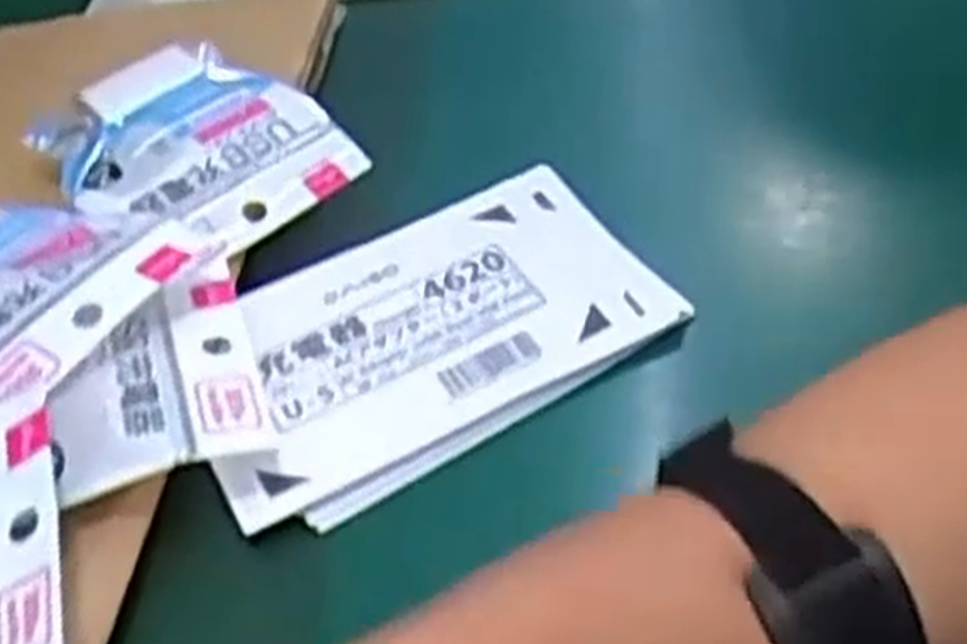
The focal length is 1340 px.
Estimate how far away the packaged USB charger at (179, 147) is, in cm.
54.8
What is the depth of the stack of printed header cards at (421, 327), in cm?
48.6
